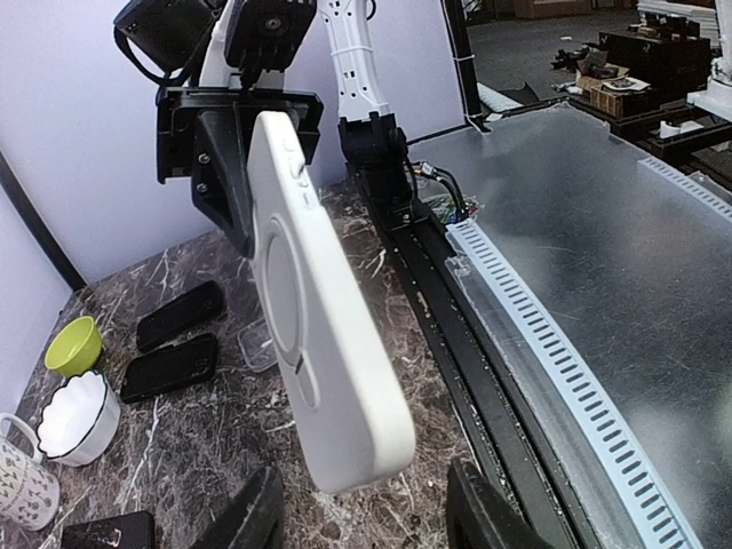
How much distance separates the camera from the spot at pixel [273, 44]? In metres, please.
0.162m.

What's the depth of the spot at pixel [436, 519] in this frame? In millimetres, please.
254mm.

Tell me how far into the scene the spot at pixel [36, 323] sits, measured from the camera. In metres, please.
0.652m.

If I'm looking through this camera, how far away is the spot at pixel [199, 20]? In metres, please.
0.212m.

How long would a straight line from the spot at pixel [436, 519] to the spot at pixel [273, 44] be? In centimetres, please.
32.4cm.

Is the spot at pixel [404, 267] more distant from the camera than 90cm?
No.

